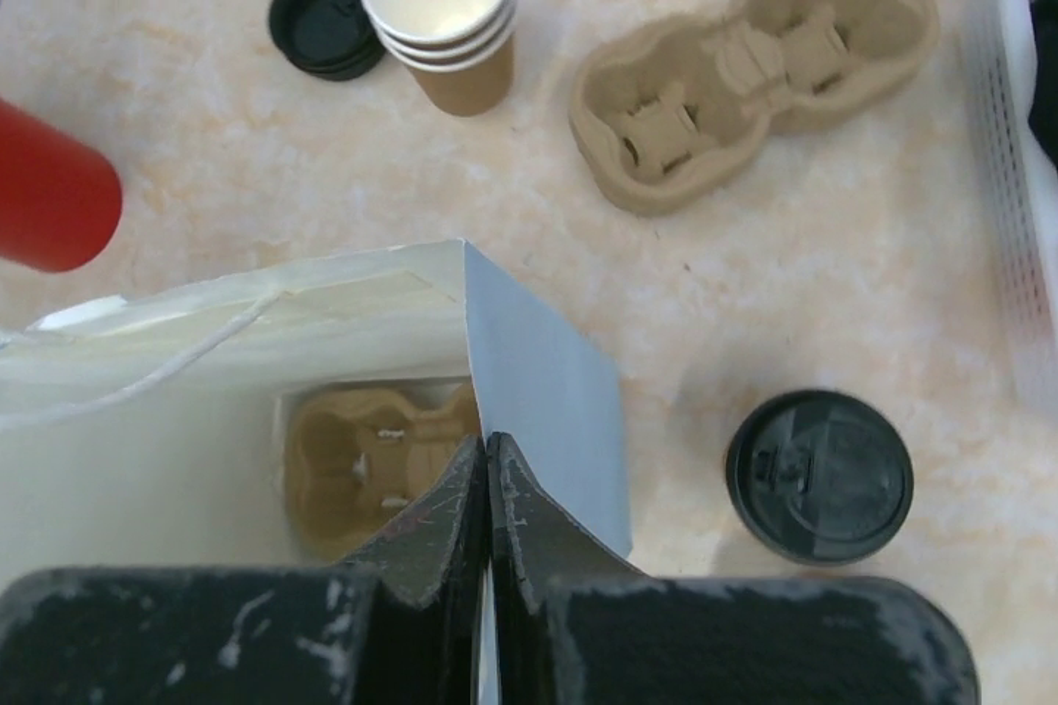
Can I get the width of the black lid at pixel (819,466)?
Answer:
8.7cm
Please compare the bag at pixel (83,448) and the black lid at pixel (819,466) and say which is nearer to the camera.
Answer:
the bag
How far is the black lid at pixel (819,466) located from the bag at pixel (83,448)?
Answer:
34.4cm
